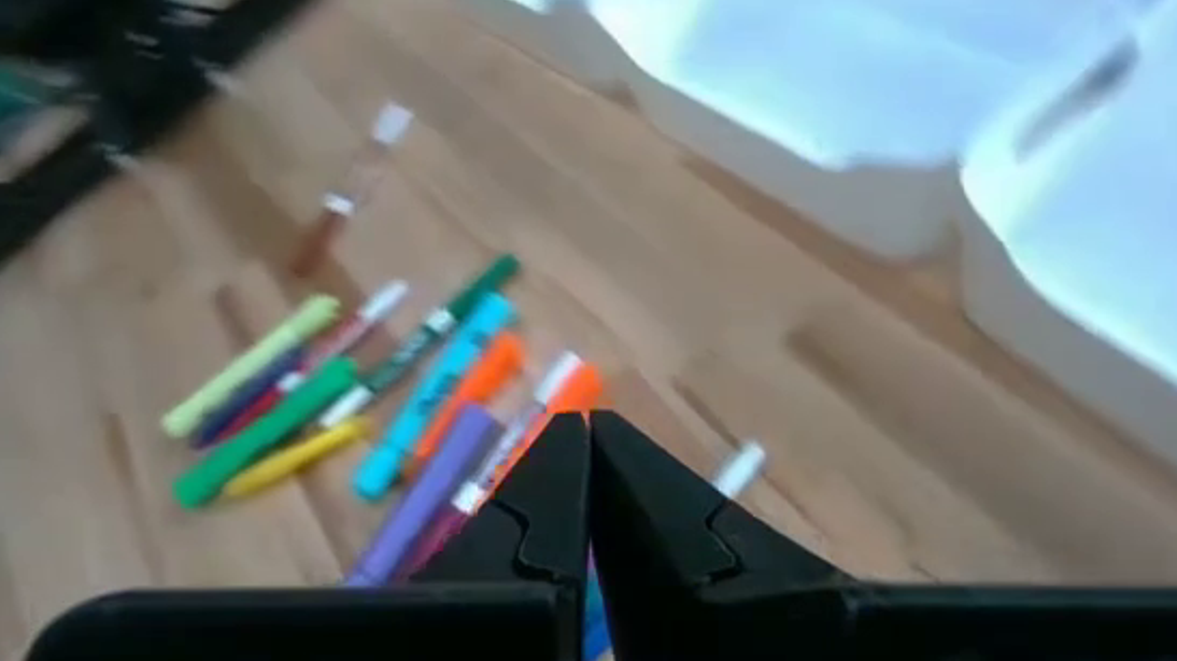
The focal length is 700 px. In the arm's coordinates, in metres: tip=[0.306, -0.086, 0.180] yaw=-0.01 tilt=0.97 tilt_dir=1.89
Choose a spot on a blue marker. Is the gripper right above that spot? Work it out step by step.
Blue marker: at (495, 315)
Spot straight below the gripper: (766, 607)
Error right in the image ≈ -0.110 m
Error up in the image ≈ 0.145 m
Image right, in the arm's axes = (cos(yaw), sin(yaw)) = (cos(-0.01), sin(-0.01)) = (1.000, -0.010)
Image up, in the arm's axes = (-sin(yaw), cos(yaw)) = (0.010, 1.000)
Move = error right × image right + error up × image up = -0.110 × (1.000, -0.010) + 0.145 × (0.010, 1.000) = (-0.109, 0.146) m
New position = tip + move = (0.306, -0.086) + (-0.109, 0.146) = (0.197, 0.060) m
Length of the move = √((-0.109)² + 0.146²) = 0.182 m
Lined up (within 0.02 m)? 0.182 ≥ 0.02, so no
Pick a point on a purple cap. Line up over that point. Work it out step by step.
Purple cap: at (476, 425)
Spot straight below the gripper: (766, 607)
Error right in the image ≈ -0.117 m
Error up in the image ≈ 0.084 m
Image right, in the arm's axes = (cos(yaw), sin(yaw)) = (cos(-0.01), sin(-0.01)) = (1.000, -0.010)
Image up, in the arm's axes = (-sin(yaw), cos(yaw)) = (0.010, 1.000)
Move = error right × image right + error up × image up = -0.117 × (1.000, -0.010) + 0.084 × (0.010, 1.000) = (-0.116, 0.085) m
New position = tip + move = (0.306, -0.086) + (-0.116, 0.085) = (0.190, -0.001) m
Length of the move = √((-0.116)² + 0.085²) = 0.144 m
Lined up to begin with (within 0.02 m)? 0.144 ≥ 0.02, so no
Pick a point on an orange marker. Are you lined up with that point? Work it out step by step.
Orange marker: at (495, 371)
Spot straight below the gripper: (766, 607)
Error right in the image ≈ -0.110 m
Error up in the image ≈ 0.114 m
Image right, in the arm's axes = (cos(yaw), sin(yaw)) = (cos(-0.01), sin(-0.01)) = (1.000, -0.010)
Image up, in the arm's axes = (-sin(yaw), cos(yaw)) = (0.010, 1.000)
Move = error right × image right + error up × image up = -0.110 × (1.000, -0.010) + 0.114 × (0.010, 1.000) = (-0.109, 0.115) m
New position = tip + move = (0.306, -0.086) + (-0.109, 0.115) = (0.197, 0.029) m
Length of the move = √((-0.109)² + 0.115²) = 0.158 m
Lined up (within 0.02 m)? 0.158 ≥ 0.02, so no
